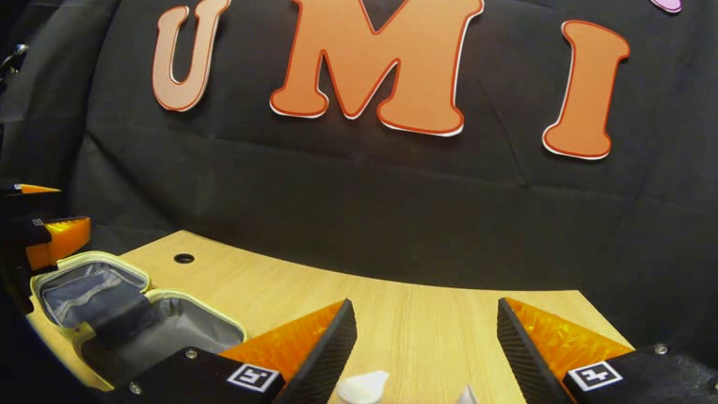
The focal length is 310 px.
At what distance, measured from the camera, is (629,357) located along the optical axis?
5.4 cm

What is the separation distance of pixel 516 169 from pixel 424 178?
0.170 m

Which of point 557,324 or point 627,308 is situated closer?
point 557,324

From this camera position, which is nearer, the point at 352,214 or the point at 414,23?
the point at 414,23

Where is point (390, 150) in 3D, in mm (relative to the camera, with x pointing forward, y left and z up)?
(525, -56, 104)

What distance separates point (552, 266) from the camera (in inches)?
21.64

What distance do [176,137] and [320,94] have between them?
402mm

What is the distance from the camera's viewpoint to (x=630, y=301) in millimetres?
526

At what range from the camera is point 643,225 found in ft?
1.478

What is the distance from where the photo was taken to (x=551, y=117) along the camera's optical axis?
0.432 m

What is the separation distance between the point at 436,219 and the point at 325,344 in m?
0.481

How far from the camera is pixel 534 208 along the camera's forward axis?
1.659 ft

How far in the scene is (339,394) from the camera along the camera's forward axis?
34.6 centimetres

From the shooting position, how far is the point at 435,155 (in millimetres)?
510

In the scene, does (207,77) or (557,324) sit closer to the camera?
(557,324)

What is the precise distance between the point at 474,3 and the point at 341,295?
690 mm

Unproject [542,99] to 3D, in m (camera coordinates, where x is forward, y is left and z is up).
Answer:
(0.426, -0.315, 0.201)
